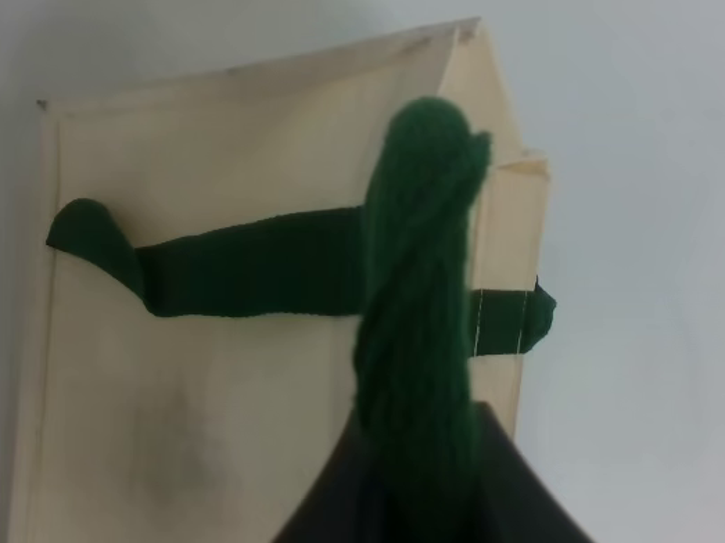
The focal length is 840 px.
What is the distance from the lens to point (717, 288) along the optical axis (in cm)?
45.1

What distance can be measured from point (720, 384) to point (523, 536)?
1.302ft

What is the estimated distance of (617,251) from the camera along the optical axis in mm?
440

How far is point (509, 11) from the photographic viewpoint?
17.66 inches

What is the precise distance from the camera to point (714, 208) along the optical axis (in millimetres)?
459

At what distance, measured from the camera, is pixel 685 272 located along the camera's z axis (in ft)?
1.470

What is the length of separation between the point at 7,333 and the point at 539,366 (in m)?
0.245

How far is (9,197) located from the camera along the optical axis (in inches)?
14.71

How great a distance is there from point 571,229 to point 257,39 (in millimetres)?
186

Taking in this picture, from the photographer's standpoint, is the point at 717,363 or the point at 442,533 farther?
the point at 717,363

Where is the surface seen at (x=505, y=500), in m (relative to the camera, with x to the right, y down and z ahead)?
(0.016, 0.025, 0.092)

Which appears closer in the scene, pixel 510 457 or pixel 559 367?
pixel 510 457

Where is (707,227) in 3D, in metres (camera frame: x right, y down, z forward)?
(0.189, -0.024, 0.456)

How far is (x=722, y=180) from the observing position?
0.463m

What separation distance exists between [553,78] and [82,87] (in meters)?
0.238

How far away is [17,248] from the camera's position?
37.1 cm

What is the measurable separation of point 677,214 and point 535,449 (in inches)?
5.99

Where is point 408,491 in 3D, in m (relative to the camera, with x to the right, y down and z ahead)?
(0.005, 0.025, 0.095)

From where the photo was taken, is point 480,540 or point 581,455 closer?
point 480,540

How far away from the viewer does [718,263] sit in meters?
0.454

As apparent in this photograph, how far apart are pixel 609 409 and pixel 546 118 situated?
0.508 ft
